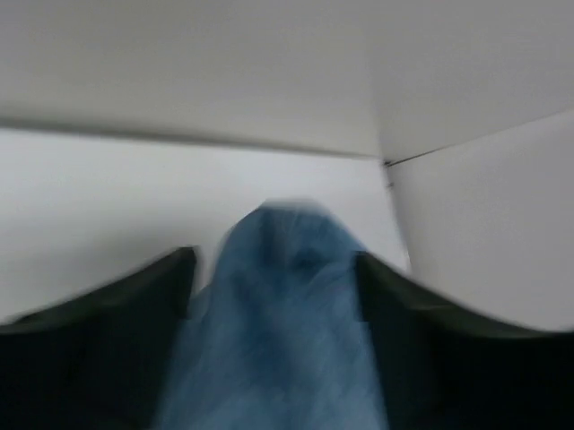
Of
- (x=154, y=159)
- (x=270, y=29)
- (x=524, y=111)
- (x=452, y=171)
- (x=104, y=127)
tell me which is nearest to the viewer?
(x=270, y=29)

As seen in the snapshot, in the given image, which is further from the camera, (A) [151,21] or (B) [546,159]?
(B) [546,159]

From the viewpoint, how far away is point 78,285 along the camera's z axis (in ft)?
1.211

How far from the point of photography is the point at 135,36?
0.271m

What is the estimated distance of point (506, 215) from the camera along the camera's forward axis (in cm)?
75.7

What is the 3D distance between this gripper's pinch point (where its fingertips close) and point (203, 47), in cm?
23.1

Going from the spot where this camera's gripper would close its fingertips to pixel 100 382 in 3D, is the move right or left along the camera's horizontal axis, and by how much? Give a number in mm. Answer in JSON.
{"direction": "left", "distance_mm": 35}

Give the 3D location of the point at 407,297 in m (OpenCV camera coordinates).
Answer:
(0.031, 0.021, 0.092)

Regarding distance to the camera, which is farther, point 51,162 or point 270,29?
point 51,162

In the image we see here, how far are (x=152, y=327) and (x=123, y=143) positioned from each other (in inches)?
15.25

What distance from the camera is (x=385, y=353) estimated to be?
101 millimetres

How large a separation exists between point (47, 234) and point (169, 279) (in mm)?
317

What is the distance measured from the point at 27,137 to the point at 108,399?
38.8cm

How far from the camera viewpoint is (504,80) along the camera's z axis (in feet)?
1.555

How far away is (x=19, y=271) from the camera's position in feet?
1.108

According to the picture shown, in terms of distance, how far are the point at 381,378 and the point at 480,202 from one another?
2.636 feet

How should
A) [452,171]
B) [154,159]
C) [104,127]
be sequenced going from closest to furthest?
[104,127], [154,159], [452,171]

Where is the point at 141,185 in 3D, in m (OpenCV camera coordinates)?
(-0.182, -0.041, 0.439)

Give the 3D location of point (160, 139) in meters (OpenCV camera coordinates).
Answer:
(-0.171, -0.106, 0.472)

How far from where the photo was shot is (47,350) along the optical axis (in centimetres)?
6.0

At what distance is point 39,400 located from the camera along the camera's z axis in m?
0.062

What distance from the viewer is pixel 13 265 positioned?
1.101 ft

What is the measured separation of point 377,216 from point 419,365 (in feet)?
2.459

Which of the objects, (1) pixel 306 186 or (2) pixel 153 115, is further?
(1) pixel 306 186

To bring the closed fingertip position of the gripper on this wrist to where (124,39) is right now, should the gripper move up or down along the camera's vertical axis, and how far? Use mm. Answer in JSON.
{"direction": "up", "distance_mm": 156}

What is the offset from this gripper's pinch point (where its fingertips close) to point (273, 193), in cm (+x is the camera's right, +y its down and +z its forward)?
(-1.6, -5.8, 44.5)

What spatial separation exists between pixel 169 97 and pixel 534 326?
0.818m
